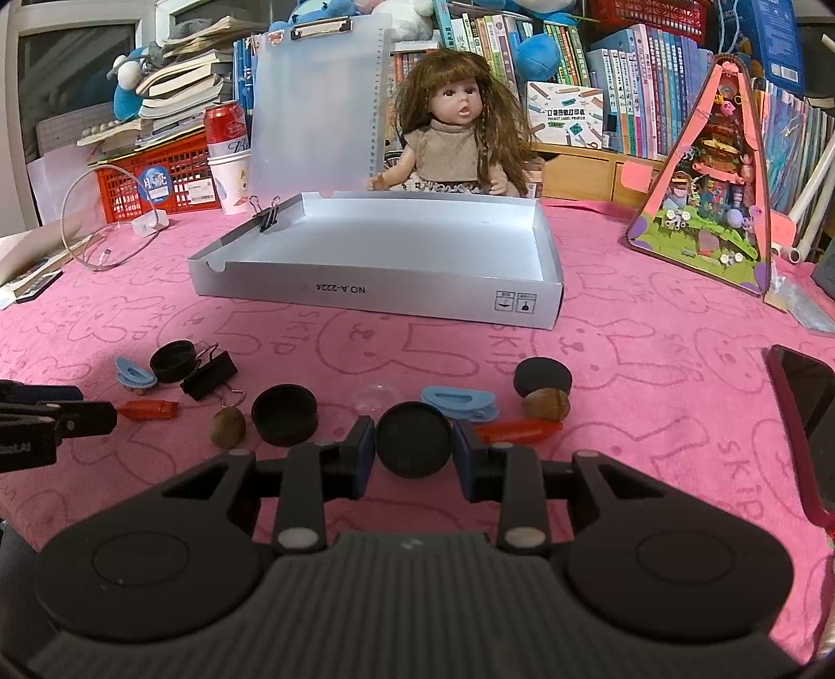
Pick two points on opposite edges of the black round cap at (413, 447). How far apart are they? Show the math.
Actual span ≈ 2.8 cm
Edge pixels: (413, 401), (413, 479)
Span in the image = 479 - 401 = 78 px
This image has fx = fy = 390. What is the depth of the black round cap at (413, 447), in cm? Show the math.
Distance = focal length · actual span / span in the image = 390 · 2.8 / 78 = 14.0 cm
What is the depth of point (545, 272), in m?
0.312
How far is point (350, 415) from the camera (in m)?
0.196
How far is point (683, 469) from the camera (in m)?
0.151
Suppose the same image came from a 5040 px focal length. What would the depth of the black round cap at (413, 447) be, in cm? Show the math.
Distance = focal length · actual span / span in the image = 5040 · 2.8 / 78 = 180.9 cm
